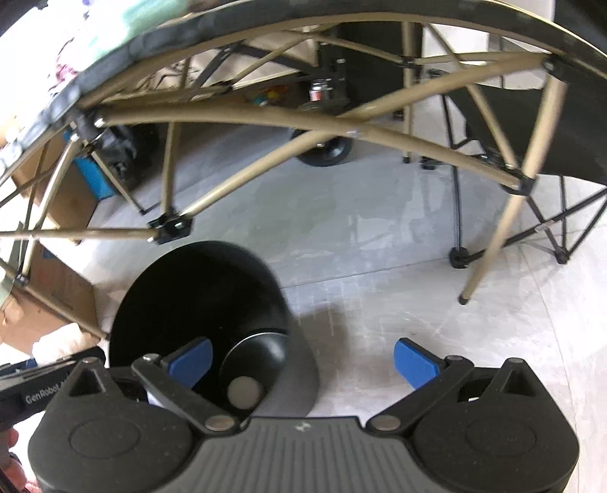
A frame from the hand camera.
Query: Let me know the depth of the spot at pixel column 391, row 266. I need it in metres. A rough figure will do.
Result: Around 0.55 metres.
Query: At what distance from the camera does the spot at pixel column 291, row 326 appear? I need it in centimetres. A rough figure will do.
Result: Roughly 23 centimetres.
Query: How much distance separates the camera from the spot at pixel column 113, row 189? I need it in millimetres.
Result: It's about 848 millimetres away.
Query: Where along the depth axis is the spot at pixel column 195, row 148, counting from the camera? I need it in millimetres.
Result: Roughly 922 millimetres.
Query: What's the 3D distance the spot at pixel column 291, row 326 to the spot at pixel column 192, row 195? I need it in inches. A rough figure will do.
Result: 27 inches or so.
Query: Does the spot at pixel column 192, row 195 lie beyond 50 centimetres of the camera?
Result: Yes.
